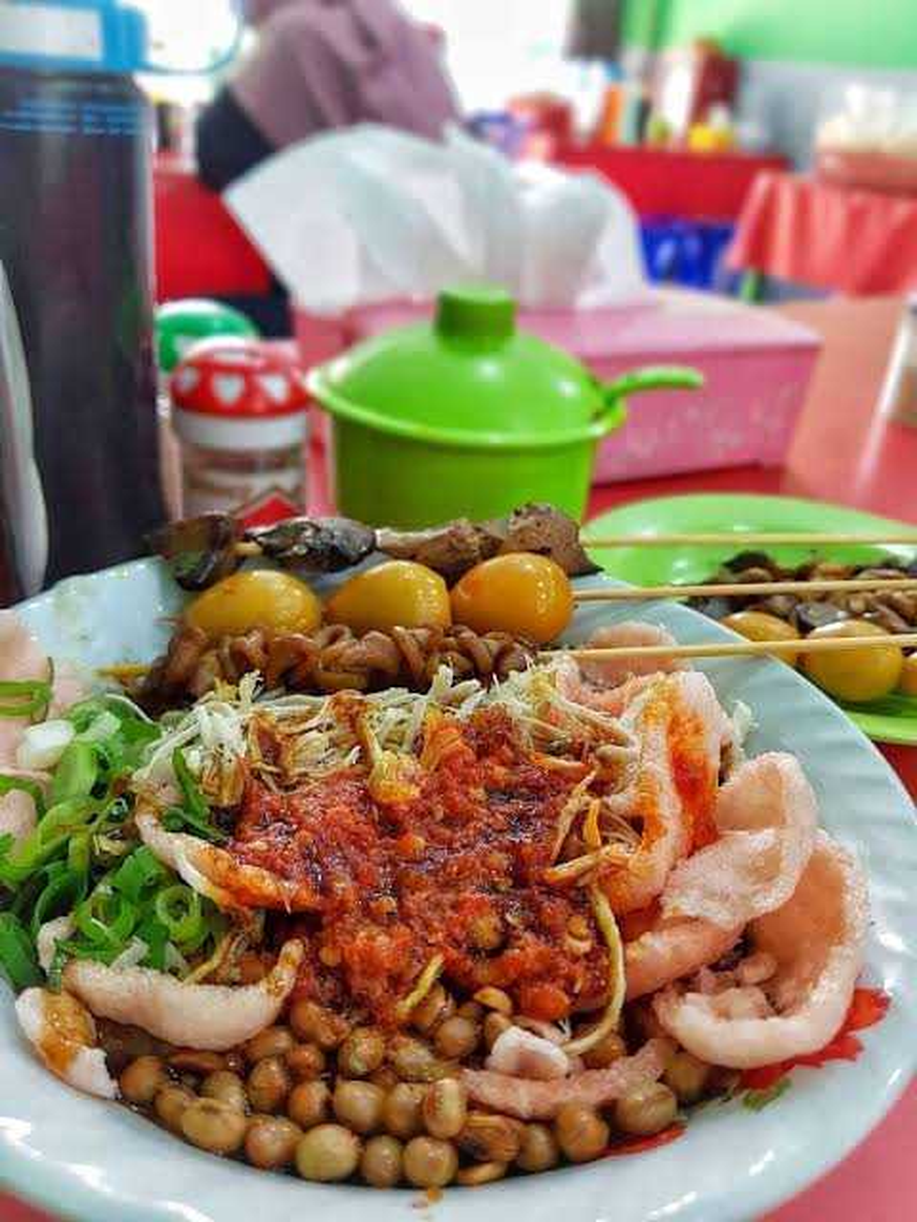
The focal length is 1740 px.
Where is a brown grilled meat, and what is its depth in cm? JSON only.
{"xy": [331, 659], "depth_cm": 45.4}
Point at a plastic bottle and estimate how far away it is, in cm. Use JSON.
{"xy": [241, 430], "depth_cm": 53.9}
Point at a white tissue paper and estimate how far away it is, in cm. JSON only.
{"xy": [436, 222], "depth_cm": 68.5}
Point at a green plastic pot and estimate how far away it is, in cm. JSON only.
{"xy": [467, 417], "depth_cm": 52.9}
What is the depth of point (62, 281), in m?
0.470
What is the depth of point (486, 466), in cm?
52.6
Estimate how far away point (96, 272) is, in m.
0.476
